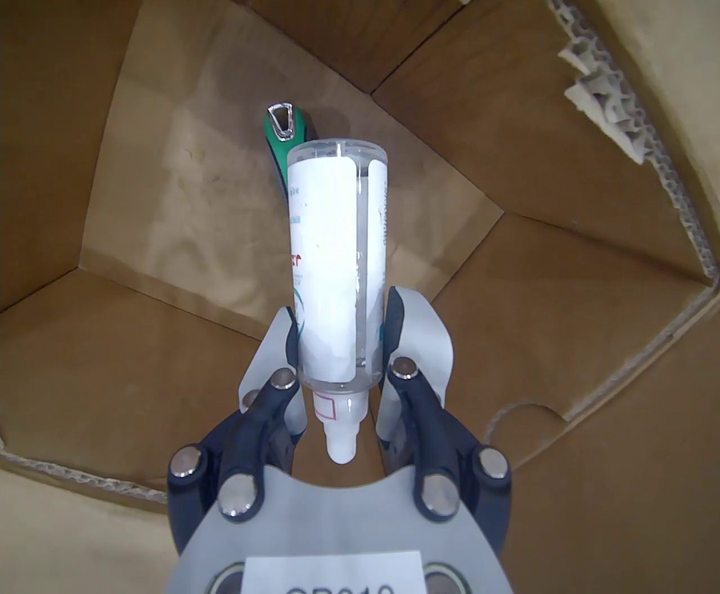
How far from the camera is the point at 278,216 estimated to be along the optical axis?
0.712 ft

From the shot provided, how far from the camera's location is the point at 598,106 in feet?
0.211

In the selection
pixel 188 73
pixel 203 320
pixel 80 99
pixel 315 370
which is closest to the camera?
pixel 315 370

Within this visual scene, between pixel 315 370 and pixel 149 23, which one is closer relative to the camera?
pixel 315 370

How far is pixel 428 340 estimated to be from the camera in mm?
92

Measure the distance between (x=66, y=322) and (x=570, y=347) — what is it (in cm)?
30.9

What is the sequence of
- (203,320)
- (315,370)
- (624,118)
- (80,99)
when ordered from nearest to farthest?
(624,118) → (315,370) → (80,99) → (203,320)

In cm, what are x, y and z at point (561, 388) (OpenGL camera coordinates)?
(11.2, -5.0, -14.3)

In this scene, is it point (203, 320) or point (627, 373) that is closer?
point (627, 373)

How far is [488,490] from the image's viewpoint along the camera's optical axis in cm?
6.1

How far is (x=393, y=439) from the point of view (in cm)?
8.5

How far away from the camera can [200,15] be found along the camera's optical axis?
0.151 meters

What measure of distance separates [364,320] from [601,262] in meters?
0.147

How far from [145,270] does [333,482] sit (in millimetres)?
226

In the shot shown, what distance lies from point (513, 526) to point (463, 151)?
216 millimetres

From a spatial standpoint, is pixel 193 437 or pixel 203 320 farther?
pixel 203 320

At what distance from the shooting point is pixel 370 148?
0.294 feet

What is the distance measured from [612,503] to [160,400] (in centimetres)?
24.5

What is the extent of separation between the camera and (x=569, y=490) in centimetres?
12.6

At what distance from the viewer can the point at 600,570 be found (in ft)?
0.340

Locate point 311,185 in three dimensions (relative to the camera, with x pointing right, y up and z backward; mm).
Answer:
(-14, 36, -88)

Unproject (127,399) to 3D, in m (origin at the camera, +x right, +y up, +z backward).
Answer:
(-0.134, -0.061, -0.158)

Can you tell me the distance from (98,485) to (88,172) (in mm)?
186
